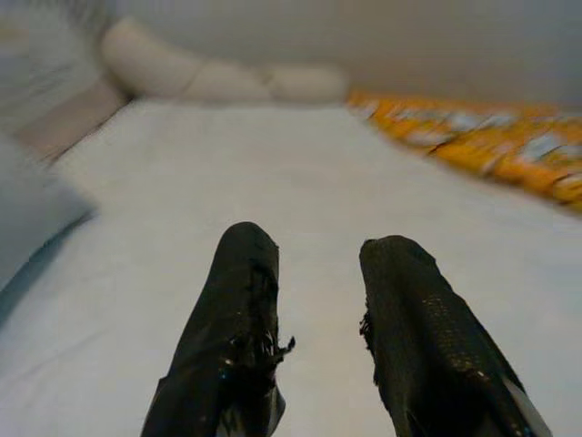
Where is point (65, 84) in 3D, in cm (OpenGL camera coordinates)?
(-50.0, 29.8, -82.3)

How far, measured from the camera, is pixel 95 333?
348 mm

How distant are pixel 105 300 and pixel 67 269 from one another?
7.5 centimetres

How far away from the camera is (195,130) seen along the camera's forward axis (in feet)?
2.879

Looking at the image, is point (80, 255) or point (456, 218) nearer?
point (80, 255)

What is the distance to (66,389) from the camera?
299 millimetres

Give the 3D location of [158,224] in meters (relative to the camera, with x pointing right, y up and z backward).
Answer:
(-0.183, -0.009, -0.518)

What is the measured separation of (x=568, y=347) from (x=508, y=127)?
87.2 centimetres

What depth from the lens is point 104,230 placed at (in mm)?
493

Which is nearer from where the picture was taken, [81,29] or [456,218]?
[456,218]

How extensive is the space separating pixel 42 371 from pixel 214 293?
1.078 ft

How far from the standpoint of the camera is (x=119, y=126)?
2.864 feet

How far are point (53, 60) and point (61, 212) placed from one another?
0.557 meters

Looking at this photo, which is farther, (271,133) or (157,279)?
(271,133)

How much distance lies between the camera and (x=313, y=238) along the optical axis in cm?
51.7

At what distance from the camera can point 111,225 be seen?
505mm

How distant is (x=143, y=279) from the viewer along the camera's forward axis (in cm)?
41.8

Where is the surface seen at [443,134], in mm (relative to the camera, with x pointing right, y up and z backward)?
(407, 221, -978)

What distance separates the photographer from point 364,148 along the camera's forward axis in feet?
2.823

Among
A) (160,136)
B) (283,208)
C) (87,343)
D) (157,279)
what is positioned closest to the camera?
(87,343)

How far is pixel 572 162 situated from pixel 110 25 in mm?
1219

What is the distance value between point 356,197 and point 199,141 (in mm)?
387

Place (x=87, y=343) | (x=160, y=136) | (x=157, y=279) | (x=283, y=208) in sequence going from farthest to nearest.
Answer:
(x=160, y=136), (x=283, y=208), (x=157, y=279), (x=87, y=343)
